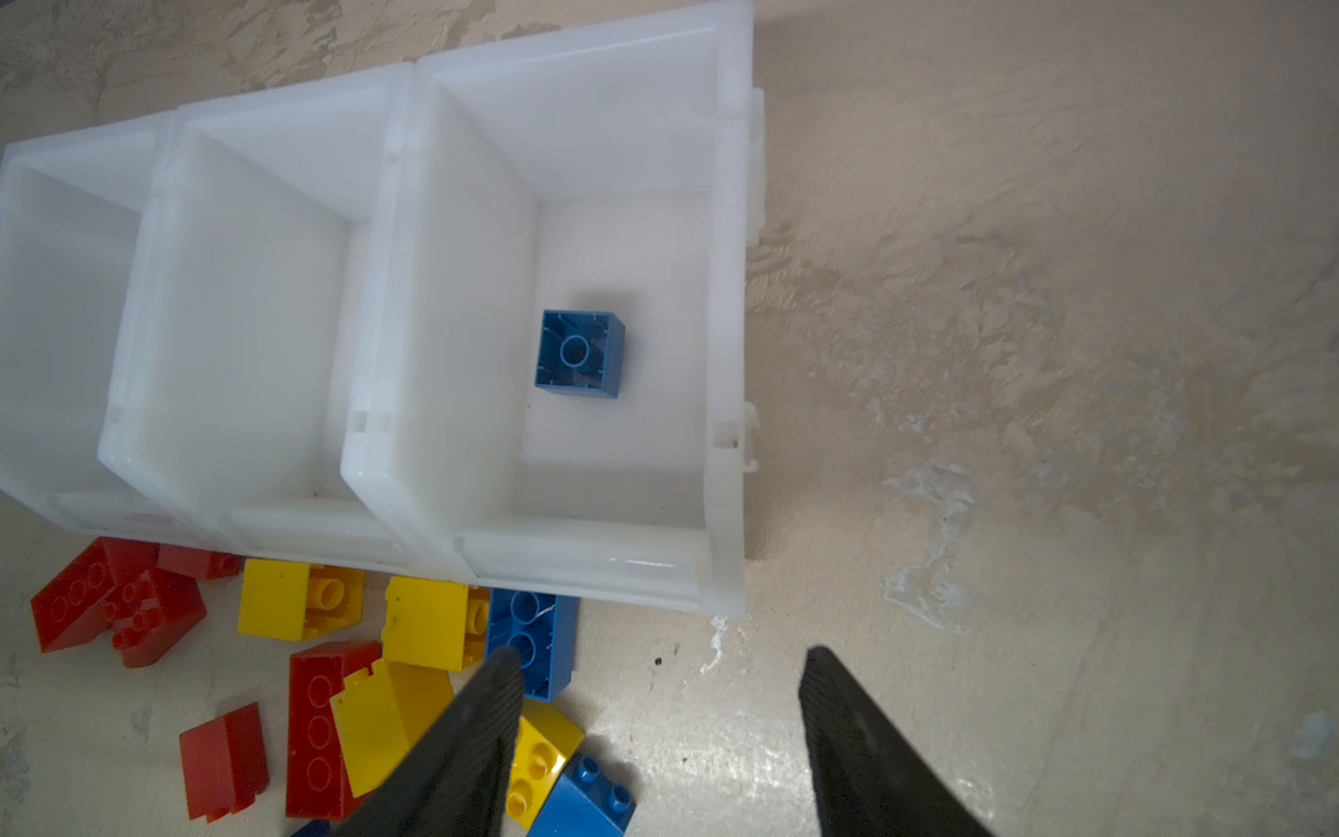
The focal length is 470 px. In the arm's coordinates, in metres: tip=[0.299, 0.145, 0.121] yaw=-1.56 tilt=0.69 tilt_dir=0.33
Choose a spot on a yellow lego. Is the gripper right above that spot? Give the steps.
Yellow lego: at (300, 600)
Going straight down, the gripper lands at: (716, 613)
Error right in the image ≈ -0.192 m
Error up in the image ≈ -0.007 m (measured parallel to the ground, though from here the point appears above the landing spot)
Image right, in the arm's axes = (cos(yaw), sin(yaw)) = (cos(-1.56), sin(-1.56)) = (0.011, -1.000)
Image up, in the arm's axes = (-sin(yaw), cos(yaw)) = (1.000, 0.011)
Move = error right · image right + error up · image up = -0.192 · (0.011, -1.000) + (-0.007) · (1.000, 0.011) = (-0.009, 0.192) m
Goal = tip + move = (0.299, 0.145) + (-0.009, 0.192) = (0.290, 0.337) m
Length of the move = √((-0.009)² + 0.192²) = 0.192 m
Lined up (within 0.02 m)? 0.192 ≥ 0.02, so no
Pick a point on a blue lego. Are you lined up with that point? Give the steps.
Blue lego: at (579, 367)
Going straight down, the gripper lands at: (716, 613)
Error right in the image ≈ -0.059 m
Error up in the image ≈ 0.088 m
Image right, in the arm's axes = (cos(yaw), sin(yaw)) = (cos(-1.56), sin(-1.56)) = (0.011, -1.000)
Image up, in the arm's axes = (-sin(yaw), cos(yaw)) = (1.000, 0.011)
Move = error right · image right + error up · image up = -0.059 · (0.011, -1.000) + 0.088 · (1.000, 0.011) = (0.087, 0.060) m
Goal = tip + move = (0.299, 0.145) + (0.087, 0.060) = (0.386, 0.205) m
Length of the move = √(0.087² + 0.060²) = 0.106 m
Lined up (within 0.02 m)? 0.106 ≥ 0.02, so no
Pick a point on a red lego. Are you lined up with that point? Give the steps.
Red lego: at (225, 768)
Going straight down, the gripper lands at: (716, 613)
Error right in the image ≈ -0.251 m
Error up in the image ≈ -0.089 m
Image right, in the arm's axes = (cos(yaw), sin(yaw)) = (cos(-1.56), sin(-1.56)) = (0.011, -1.000)
Image up, in the arm's axes = (-sin(yaw), cos(yaw)) = (1.000, 0.011)
Move = error right · image right + error up · image up = -0.251 · (0.011, -1.000) + (-0.089) · (1.000, 0.011) = (-0.092, 0.250) m
Goal = tip + move = (0.299, 0.145) + (-0.092, 0.250) = (0.207, 0.395) m
Length of the move = √((-0.092)² + 0.250²) = 0.266 m
Lined up (within 0.02 m)? 0.266 ≥ 0.02, so no
